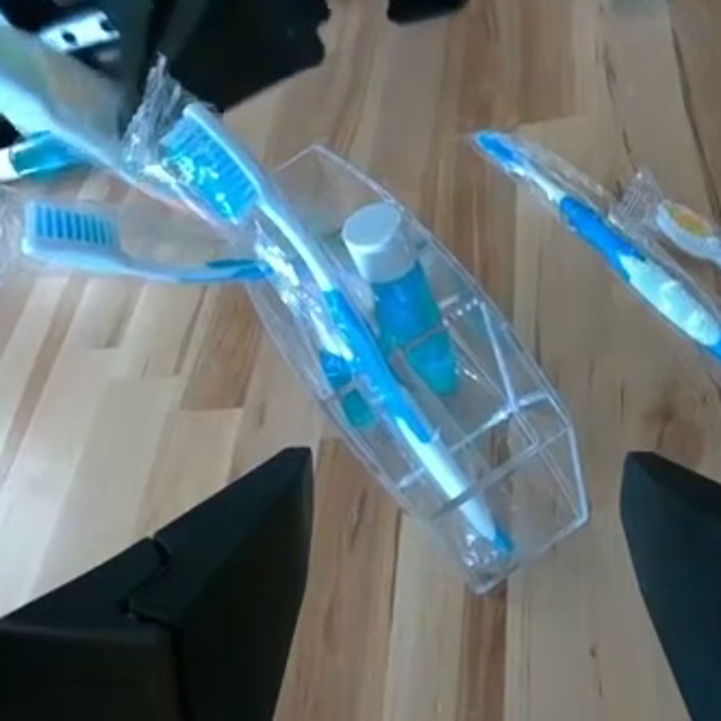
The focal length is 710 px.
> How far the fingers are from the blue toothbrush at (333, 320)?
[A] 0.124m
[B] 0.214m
A
